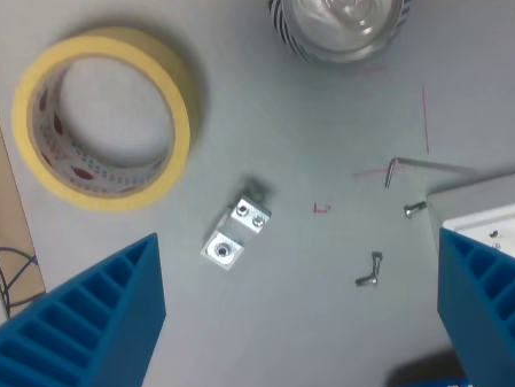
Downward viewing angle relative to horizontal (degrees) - 70 degrees
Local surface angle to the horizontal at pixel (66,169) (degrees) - 87 degrees
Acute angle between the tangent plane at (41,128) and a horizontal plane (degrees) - 88 degrees
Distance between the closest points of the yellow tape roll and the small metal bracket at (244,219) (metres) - 0.041m
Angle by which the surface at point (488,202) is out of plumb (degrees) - 5 degrees
